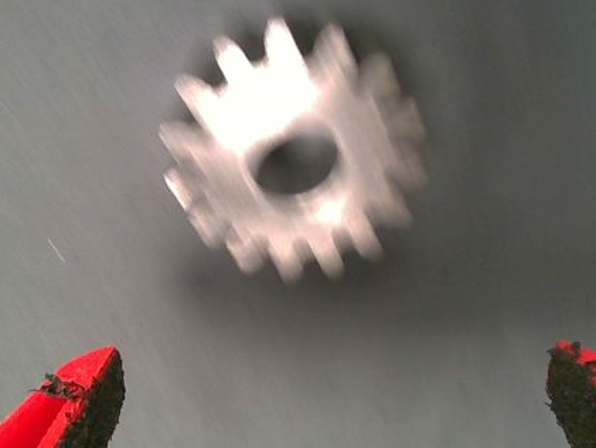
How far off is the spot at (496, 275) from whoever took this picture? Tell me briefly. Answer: Looks like 12.6 cm.
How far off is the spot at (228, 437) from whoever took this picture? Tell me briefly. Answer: Looks like 14.4 cm.
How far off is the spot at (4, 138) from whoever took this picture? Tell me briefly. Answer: Looks like 10.2 cm.
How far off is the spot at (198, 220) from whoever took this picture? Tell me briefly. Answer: Looks like 11.4 cm.
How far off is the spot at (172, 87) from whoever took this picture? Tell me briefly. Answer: Looks like 10.0 cm.
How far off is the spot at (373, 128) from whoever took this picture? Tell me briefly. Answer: Looks like 10.5 cm.
